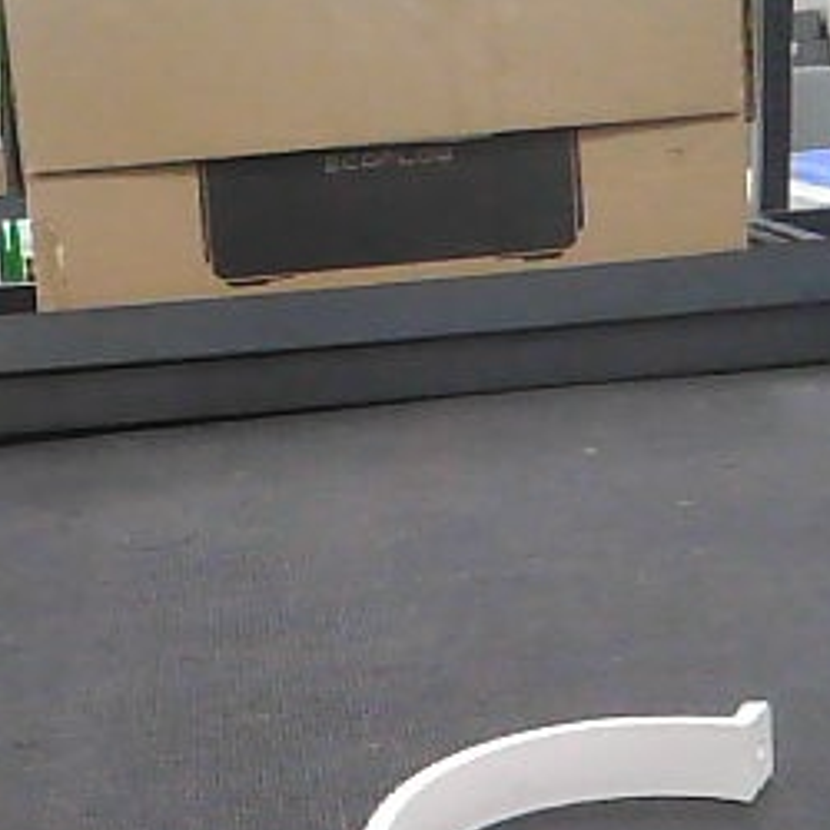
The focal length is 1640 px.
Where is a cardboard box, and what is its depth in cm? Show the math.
Pixel: (502, 94)
Edge pixels: (14, 140), (744, 73)
Apparent span = sqrt((744 - 14)^2 + (140 - 73)^2) = 733 px
Real span: about 46.0 cm
Depth = focal length * real span / apparent span = 1640 * 46.0 / 733 = 102.9 cm
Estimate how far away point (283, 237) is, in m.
1.053
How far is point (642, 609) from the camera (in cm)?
66.2
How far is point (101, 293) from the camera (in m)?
1.060
